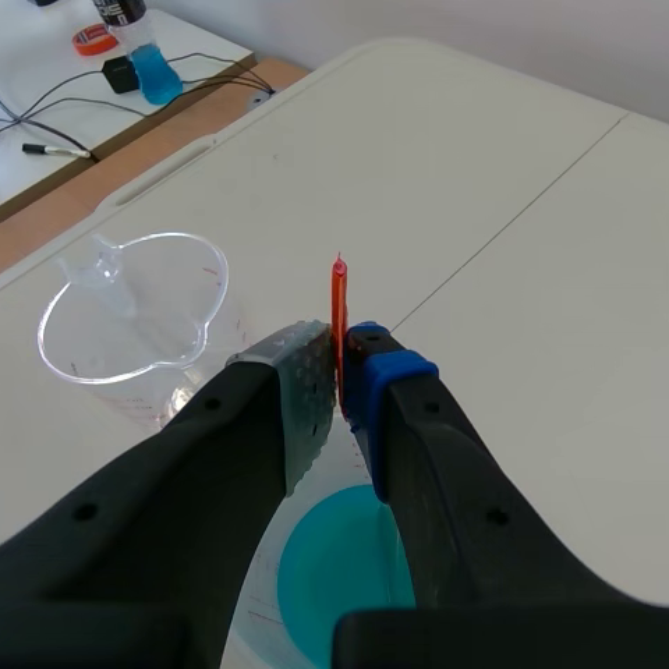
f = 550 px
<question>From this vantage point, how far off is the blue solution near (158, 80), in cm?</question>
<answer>92 centimeters.</answer>
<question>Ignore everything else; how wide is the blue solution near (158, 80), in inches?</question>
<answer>2 inches.</answer>
